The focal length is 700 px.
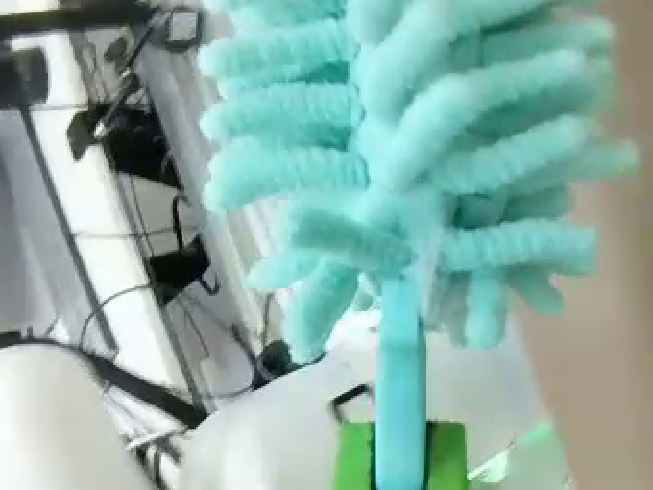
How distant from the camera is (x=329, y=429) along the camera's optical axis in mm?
407

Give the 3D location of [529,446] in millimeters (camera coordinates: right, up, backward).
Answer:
(156, -155, -503)

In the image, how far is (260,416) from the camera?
0.402m

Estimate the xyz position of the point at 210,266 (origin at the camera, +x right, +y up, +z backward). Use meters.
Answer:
(-0.142, -0.025, -0.842)

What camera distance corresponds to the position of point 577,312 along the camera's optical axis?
31.2 cm

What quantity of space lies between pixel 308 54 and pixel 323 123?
0.52 inches

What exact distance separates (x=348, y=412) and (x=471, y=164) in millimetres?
324

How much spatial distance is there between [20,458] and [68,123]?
0.622 metres

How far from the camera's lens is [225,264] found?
2.652 feet

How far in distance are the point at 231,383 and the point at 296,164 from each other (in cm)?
75.0

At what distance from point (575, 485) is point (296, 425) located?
0.165 m

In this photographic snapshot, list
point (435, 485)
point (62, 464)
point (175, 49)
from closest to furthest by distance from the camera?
point (435, 485) → point (62, 464) → point (175, 49)

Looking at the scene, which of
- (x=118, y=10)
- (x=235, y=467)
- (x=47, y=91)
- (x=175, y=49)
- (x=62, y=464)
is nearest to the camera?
(x=62, y=464)

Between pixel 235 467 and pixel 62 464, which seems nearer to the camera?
pixel 62 464

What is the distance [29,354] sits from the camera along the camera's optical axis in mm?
341

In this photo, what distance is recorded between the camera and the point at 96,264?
840mm

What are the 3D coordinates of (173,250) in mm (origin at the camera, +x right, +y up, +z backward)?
(-187, -6, -839)

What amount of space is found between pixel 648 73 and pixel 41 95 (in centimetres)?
79.8

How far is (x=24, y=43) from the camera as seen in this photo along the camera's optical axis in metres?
0.888

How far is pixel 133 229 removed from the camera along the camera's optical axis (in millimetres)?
803

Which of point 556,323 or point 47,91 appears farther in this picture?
point 47,91

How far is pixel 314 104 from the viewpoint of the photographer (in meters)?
0.125

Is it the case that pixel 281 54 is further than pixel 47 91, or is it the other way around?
pixel 47 91
